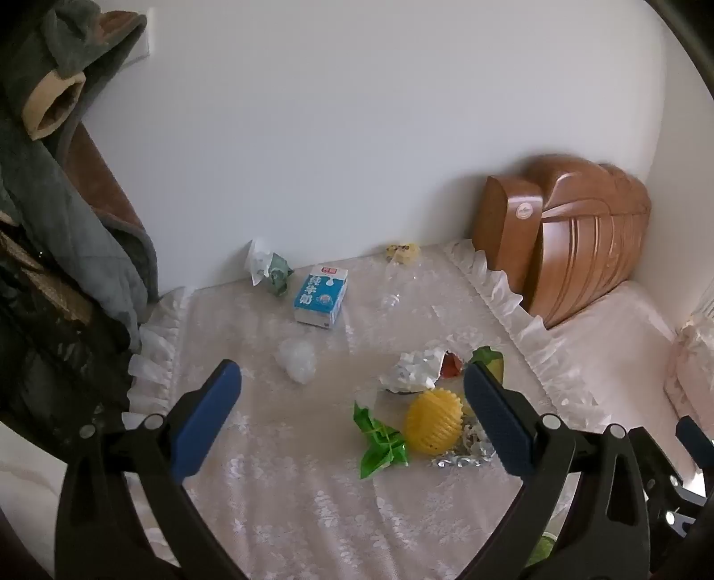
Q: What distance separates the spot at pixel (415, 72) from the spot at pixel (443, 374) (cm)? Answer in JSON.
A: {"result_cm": 49.6}
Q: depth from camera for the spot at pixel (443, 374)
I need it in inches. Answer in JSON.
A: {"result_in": 14.1}
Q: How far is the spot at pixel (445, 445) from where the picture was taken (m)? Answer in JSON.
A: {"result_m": 0.266}
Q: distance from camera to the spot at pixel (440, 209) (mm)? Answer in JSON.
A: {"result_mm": 555}
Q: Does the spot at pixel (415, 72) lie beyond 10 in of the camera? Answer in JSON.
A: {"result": true}
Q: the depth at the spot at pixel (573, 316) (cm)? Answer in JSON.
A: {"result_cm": 83.8}
